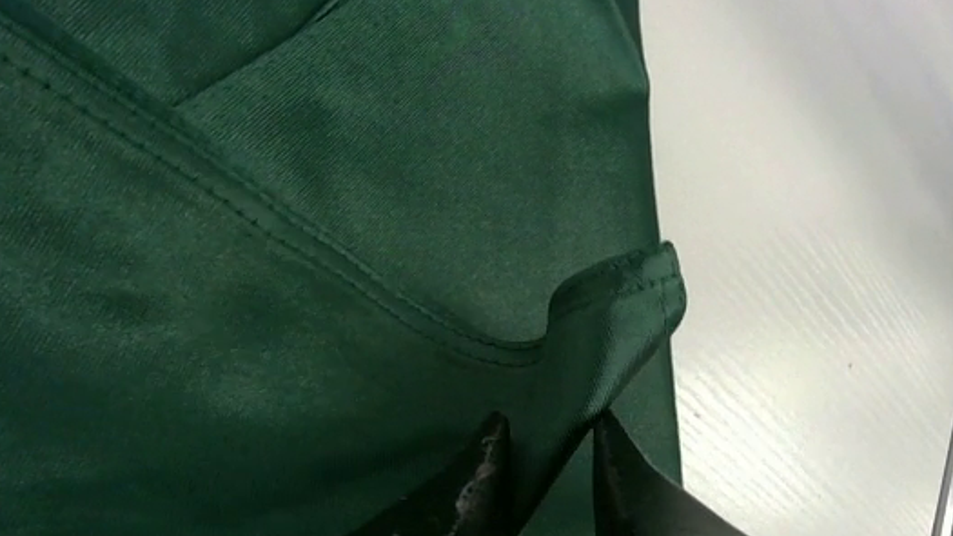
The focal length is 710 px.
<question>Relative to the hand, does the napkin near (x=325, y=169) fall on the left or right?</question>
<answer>Left</answer>
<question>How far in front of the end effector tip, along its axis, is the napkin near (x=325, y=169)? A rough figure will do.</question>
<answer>About 4 cm</answer>
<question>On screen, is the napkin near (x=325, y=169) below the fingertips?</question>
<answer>No</answer>
